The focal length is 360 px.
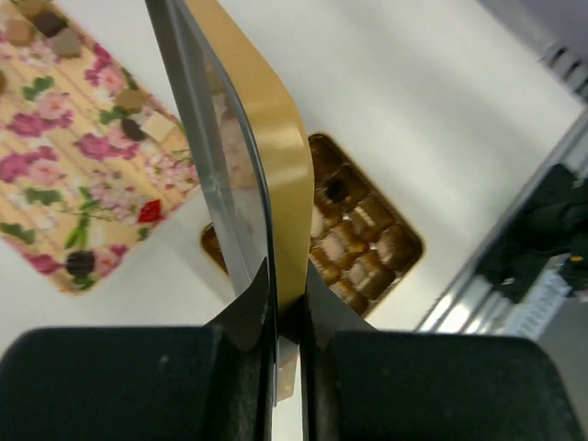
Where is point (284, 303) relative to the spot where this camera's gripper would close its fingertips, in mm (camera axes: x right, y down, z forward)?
(0, 6, -44)

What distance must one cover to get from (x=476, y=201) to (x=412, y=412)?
0.470 m

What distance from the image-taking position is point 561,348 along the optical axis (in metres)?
0.433

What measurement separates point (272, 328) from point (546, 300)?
18.97 inches

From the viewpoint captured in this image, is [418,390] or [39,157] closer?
[418,390]

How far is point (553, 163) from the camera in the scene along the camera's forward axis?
0.462 m

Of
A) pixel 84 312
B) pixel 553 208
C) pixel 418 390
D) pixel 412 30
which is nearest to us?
pixel 418 390

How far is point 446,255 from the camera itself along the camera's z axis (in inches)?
17.06

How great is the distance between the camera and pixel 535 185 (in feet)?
1.495

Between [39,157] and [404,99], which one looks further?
[404,99]

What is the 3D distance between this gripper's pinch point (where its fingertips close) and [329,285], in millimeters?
240

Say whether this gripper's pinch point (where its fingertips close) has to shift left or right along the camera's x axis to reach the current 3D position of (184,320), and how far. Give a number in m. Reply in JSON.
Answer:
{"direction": "left", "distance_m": 0.117}

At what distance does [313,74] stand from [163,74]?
0.179m

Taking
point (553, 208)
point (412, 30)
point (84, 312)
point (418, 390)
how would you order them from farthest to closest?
point (412, 30) > point (553, 208) > point (84, 312) > point (418, 390)

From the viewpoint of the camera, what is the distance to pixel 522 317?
43.2cm

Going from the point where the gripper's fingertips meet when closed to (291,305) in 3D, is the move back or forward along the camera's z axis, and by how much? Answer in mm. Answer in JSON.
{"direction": "back", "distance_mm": 42}

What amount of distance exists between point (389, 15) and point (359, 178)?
23.5cm

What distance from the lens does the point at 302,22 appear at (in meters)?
0.449

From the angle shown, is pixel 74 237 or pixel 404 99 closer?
pixel 74 237

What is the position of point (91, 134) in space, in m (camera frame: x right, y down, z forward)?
(-0.228, -0.098, 0.400)

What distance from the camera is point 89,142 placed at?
399mm

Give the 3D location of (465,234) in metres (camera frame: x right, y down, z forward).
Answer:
(0.208, 0.015, 0.439)

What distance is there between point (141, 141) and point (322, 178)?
0.208 m

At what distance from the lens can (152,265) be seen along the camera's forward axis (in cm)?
39.5

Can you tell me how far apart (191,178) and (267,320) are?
0.347m

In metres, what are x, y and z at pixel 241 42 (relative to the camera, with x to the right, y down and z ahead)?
(-0.014, -0.048, 0.095)

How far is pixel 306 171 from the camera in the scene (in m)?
0.089
